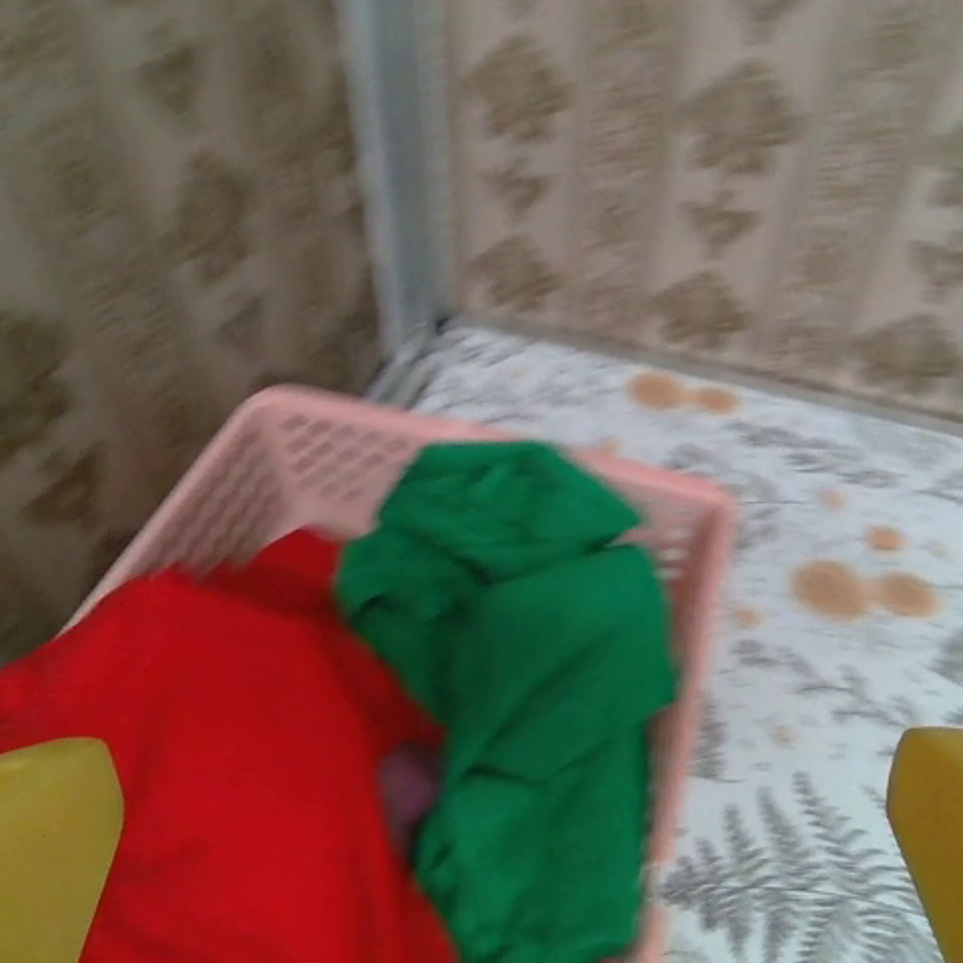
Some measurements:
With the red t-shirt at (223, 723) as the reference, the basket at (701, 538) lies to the right in the picture.
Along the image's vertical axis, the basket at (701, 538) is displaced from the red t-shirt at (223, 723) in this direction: up.
